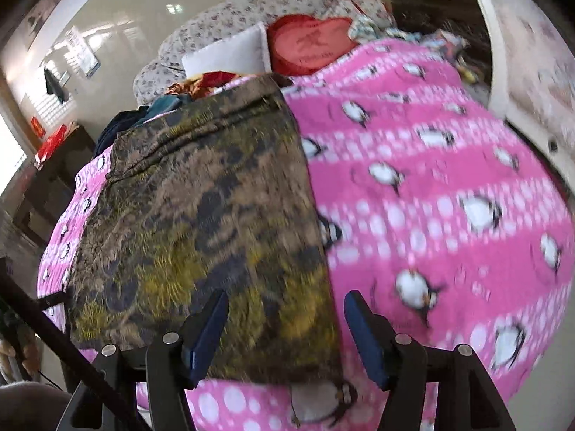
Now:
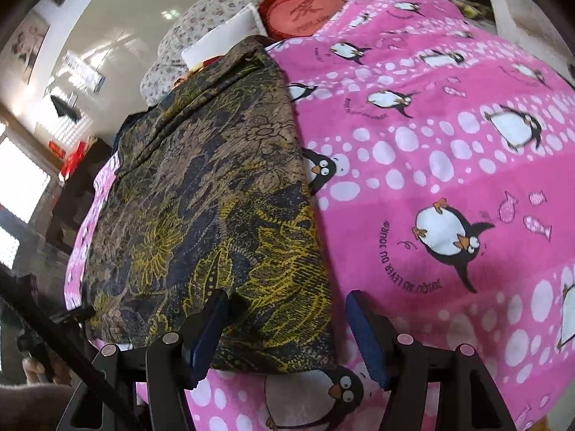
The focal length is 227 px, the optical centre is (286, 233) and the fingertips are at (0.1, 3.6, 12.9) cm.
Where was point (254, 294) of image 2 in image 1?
[283, 327]
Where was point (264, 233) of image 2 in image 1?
[289, 284]
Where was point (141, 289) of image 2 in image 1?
[157, 312]
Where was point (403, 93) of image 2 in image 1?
[398, 168]
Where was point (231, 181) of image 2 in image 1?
[257, 233]
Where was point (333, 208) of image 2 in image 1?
[339, 267]
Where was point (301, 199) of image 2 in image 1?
[318, 260]
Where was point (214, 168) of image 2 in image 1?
[235, 211]
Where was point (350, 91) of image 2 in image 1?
[355, 159]
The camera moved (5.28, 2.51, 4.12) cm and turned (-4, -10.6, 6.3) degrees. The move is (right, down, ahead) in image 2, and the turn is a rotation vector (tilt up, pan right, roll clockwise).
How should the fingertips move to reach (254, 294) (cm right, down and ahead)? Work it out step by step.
Same point in image 1: (283, 327)
Lens distortion: small
Without the rotation = (283, 327) rotated by (4, 10.6, -6.3) degrees = (334, 308)
Shift in x = 334 − 254 = 80 px
Pixels from centre = 334 − 286 = 48 px
Depth = (focal length × move right − pixels from centre × move ahead) ÷ shift = (227 × 5.28 − 48 × 4.12) ÷ 80 = (1198.56 − 197.76) ÷ 80 = 1000.8 ÷ 80 = 12.5 cm
Right of the camera = (x − centre x) × depth ÷ focal length = (254 − 286) × 12.5 ÷ 227 = -1.8 cm
Down from the camera = (y − centre y) × depth ÷ focal length = (294 − 233) × 12.5 ÷ 227 = 3.4 cm
From the fingertips = (right, down, depth) − fingertips = (-1.8, 3.4, 12.5) − (0.1, 3.6, 12.9) = (-1.9, -0.2, -0.4) cm
Between the fingers? yes
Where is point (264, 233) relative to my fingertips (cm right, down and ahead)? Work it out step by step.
Same point in image 1: (289, 284)
Lens distortion: small
Without the rotation = (289, 284) rotated by (4, 10.6, -6.3) degrees = (336, 266)
Shift in x = 336 − 264 = 72 px
Pixels from centre = 336 − 286 = 50 px
Depth = (focal length × move right − pixels from centre × move ahead) ÷ shift = (227 × 5.28 − 50 × 4.12) ÷ 72 = (1198.56 − 206) ÷ 72 = 992.56 ÷ 72 = 13.8 cm
Right of the camera = (x − centre x) × depth ÷ focal length = (264 − 286) × 13.8 ÷ 227 = -1.3 cm
Down from the camera = (y − centre y) × depth ÷ focal length = (233 − 233) × 13.8 ÷ 227 = 0.0 cm
From the fingertips = (right, down, depth) − fingertips = (-1.3, 0.0, 13.8) − (0.1, 3.6, 12.9) = (-1.4, -3.6, 0.9) cm
Between the fingers? no
